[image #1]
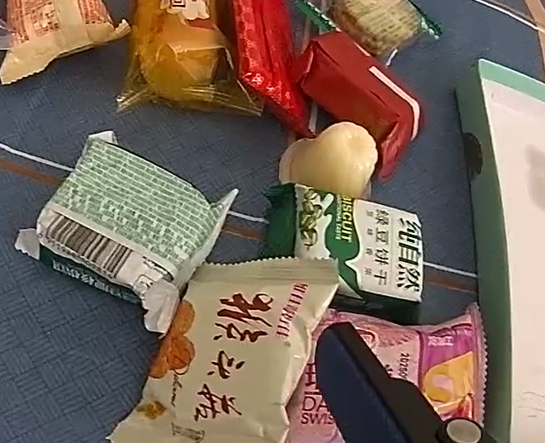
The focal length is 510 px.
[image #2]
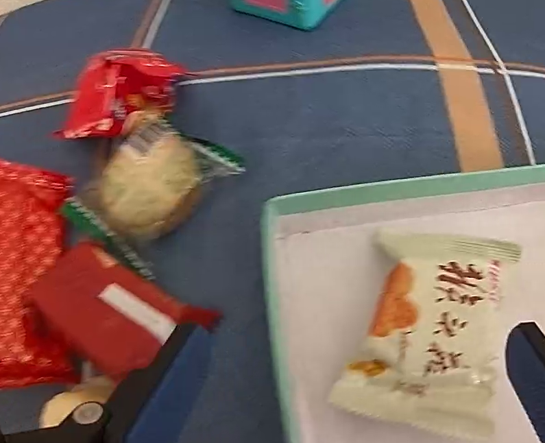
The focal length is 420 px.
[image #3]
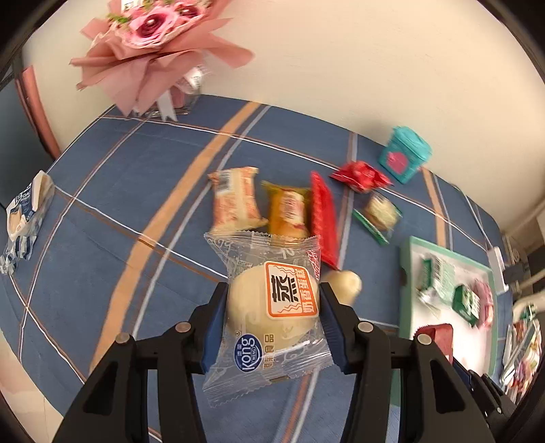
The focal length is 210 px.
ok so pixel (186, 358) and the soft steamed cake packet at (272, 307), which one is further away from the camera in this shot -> The soft steamed cake packet at (272, 307)
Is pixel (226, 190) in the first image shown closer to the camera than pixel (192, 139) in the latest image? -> Yes
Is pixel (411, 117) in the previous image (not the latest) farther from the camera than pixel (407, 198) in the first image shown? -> No
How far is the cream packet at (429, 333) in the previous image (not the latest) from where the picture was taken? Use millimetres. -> Approx. 152 millimeters
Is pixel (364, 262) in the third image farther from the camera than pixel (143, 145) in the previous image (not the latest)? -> Yes
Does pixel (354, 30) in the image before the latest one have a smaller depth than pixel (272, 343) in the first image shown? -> No
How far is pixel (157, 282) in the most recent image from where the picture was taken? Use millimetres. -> Approx. 209 millimeters
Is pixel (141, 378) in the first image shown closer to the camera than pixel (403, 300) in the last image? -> Yes
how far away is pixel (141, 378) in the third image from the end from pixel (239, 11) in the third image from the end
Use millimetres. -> Approx. 174 millimeters
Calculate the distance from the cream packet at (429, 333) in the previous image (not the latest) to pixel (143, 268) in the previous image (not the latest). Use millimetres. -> Approx. 132 millimeters
